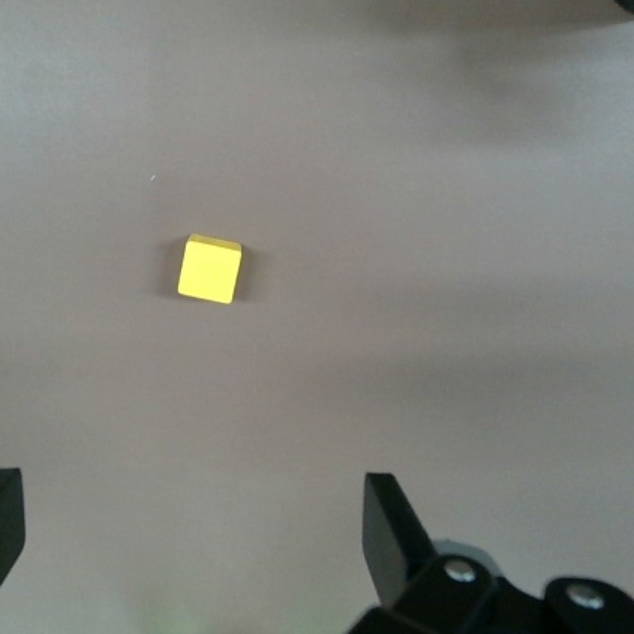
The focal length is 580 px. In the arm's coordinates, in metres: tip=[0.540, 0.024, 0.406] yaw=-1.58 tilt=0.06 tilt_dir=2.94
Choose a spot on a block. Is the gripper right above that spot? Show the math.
Block: at (212, 260)
Where the gripper would land: (226, 273)
Error right in the image ≈ -0.013 m
Error up in the image ≈ 0.012 m
Image right, in the arm's axes = (cos(yaw), sin(yaw)) = (cos(-1.58), sin(-1.58)) = (-0.009, -1.000)
Image up, in the arm's axes = (-sin(yaw), cos(yaw)) = (1.000, -0.009)
Move = error right × image right + error up × image up = -0.013 × (-0.009, -1.000) + 0.012 × (1.000, -0.009) = (0.012, 0.013) m
New position = tip + move = (0.540, 0.024) + (0.012, 0.013) = (0.552, 0.037) m
Length of the move = √(0.012² + 0.013²) = 0.018 m
Lined up (within 0.02 m)? 0.018 < 0.02, so yes
